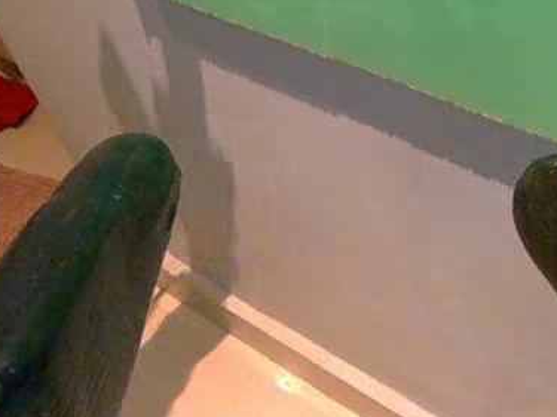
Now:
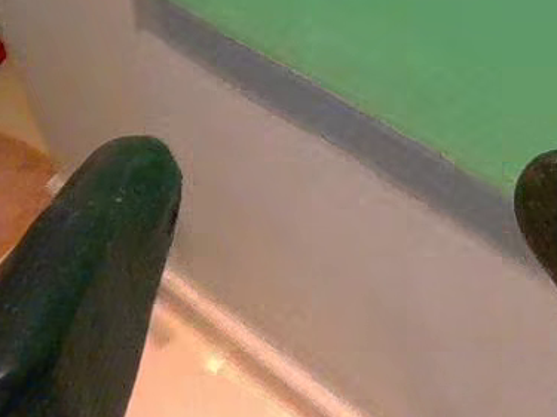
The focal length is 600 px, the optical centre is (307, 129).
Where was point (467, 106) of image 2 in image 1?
[500, 47]
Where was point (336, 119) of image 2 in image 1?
[362, 94]
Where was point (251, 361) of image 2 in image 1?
[319, 373]
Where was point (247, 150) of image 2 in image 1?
[277, 147]
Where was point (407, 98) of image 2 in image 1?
[433, 52]
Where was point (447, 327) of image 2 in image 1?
[518, 306]
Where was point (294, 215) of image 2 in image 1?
[337, 210]
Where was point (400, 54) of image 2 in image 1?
[417, 3]
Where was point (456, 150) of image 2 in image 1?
[497, 101]
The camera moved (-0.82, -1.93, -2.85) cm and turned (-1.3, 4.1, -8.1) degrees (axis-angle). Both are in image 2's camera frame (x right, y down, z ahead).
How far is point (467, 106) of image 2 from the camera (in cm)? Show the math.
In image 1: (500, 47)
Lens distortion: small
Without the rotation = (500, 47) rotated by (1.3, -4.1, 8.1) degrees = (465, 60)
Parallax in y = 60 - 106 = -46 px
Pixels from centre = 60 - 129 = -69 px
Depth = (focal length · move down - pixels from centre · move ahead) / parallax = (600 · (-1.93) - (-69) · (-2.85)) / (-46) = (-1158 - 196.65) / (-46) = -1354.65 / (-46) = 29.4 cm
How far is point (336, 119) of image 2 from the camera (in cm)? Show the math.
In image 1: (362, 94)
Lens distortion: small
Without the rotation = (362, 94) rotated by (1.3, -4.1, 8.1) degrees = (324, 86)
Parallax in y = 86 - 119 = -33 px
Pixels from centre = 86 - 129 = -43 px
Depth = (focal length · move down - pixels from centre · move ahead) / parallax = (600 · (-1.93) - (-43) · (-2.85)) / (-33) = (-1158 - 122.55) / (-33) = -1280.55 / (-33) = 38.8 cm
